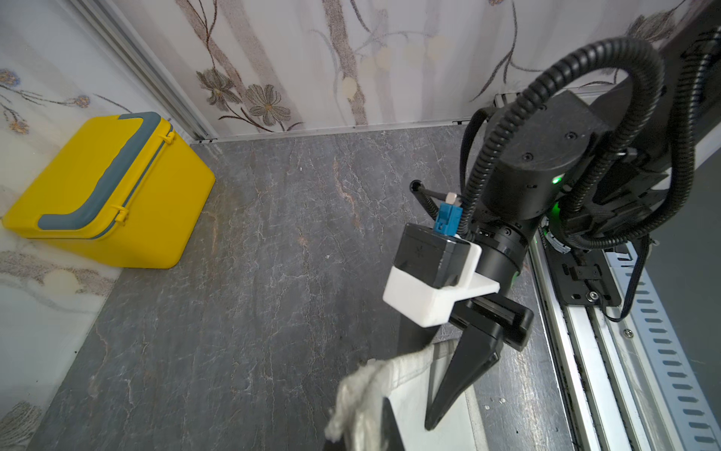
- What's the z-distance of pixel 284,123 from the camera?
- approx. 55.8 cm
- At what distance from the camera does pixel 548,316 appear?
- approx. 32.4 cm
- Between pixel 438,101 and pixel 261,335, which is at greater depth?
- pixel 438,101
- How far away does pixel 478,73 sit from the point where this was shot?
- approx. 46.4 cm
